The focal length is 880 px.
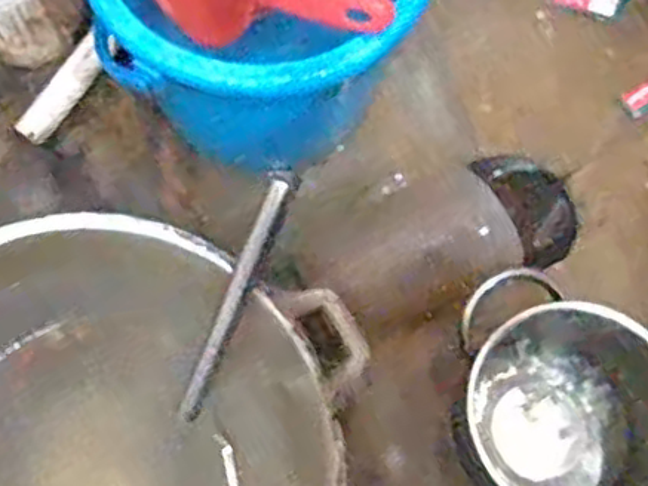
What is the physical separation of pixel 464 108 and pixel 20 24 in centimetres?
43.7

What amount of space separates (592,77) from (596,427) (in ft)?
1.146

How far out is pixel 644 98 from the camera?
0.887m

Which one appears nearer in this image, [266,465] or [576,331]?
[266,465]

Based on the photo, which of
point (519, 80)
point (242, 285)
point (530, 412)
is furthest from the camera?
point (519, 80)

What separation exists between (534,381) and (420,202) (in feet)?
0.640

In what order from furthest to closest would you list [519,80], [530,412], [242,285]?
[519,80] > [530,412] > [242,285]

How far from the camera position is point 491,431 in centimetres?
79.2

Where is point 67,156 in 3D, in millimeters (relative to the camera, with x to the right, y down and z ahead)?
(-251, -85, 847)

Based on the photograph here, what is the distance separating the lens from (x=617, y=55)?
2.978 ft

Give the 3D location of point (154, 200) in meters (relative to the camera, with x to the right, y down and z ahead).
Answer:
(-0.164, -0.041, 0.847)

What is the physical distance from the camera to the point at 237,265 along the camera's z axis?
0.703 meters

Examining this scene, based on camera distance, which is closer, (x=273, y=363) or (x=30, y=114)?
(x=273, y=363)

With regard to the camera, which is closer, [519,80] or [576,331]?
[576,331]

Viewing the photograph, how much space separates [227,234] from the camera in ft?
2.843

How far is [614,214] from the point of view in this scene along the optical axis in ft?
2.778

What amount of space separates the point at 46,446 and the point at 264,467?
181mm

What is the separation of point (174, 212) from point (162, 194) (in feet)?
0.068

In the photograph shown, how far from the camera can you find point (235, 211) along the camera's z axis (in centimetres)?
86.5

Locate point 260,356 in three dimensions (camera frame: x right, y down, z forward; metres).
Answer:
(-0.052, 0.093, 0.718)

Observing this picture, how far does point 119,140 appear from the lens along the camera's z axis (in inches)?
33.34

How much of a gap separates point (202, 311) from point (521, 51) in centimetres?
42.9

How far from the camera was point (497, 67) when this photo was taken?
897mm
